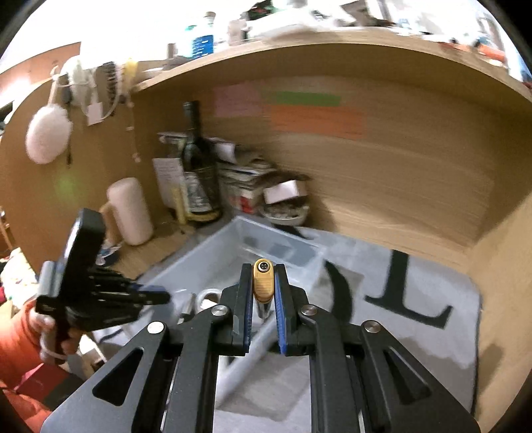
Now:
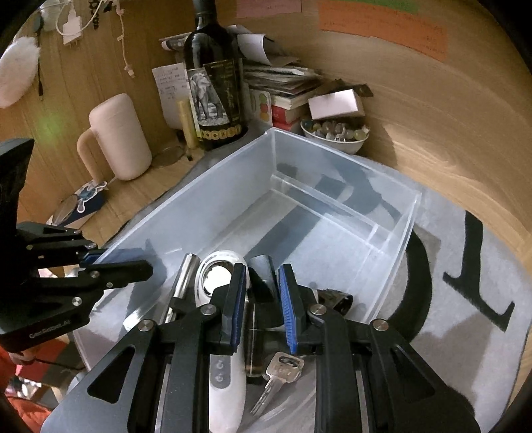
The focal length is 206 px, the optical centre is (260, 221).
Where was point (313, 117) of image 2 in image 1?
[267, 202]
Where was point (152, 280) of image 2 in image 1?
[167, 307]
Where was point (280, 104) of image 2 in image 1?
[245, 195]
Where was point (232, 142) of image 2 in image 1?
[213, 222]
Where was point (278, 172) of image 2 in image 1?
[244, 243]
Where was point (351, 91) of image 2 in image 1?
[293, 181]
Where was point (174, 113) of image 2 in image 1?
[169, 195]
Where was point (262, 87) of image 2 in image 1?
[232, 183]
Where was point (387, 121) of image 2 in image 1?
[323, 195]
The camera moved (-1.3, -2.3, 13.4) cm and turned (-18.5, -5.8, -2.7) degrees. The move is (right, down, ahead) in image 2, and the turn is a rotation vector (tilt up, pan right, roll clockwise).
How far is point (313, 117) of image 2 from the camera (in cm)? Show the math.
In image 1: (267, 202)
Lens distortion: too large to triangulate
Depth ≈ 26.8 cm
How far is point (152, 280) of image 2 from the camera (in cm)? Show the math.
In image 1: (167, 307)
Lens distortion: too large to triangulate
Depth ≈ 17.5 cm
